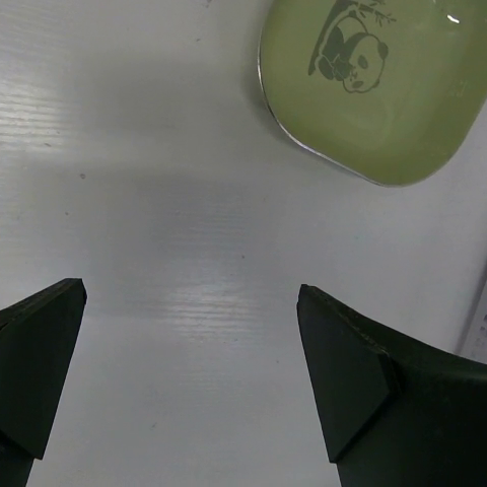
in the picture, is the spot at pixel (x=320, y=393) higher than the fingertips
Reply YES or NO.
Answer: NO
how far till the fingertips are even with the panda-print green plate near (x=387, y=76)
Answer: ~158 millimetres
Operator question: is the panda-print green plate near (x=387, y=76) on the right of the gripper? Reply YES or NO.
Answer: YES
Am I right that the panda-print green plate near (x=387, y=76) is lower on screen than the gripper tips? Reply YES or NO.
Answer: NO
